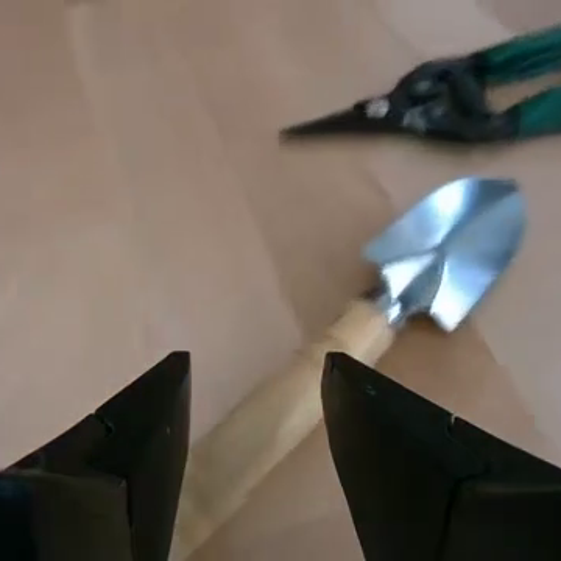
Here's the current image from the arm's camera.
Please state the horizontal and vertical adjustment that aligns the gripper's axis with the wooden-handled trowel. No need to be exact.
Needs 6 centimetres right and 1 centimetre up to point at the wooden-handled trowel.
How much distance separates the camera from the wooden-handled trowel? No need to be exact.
Approximately 15 centimetres.
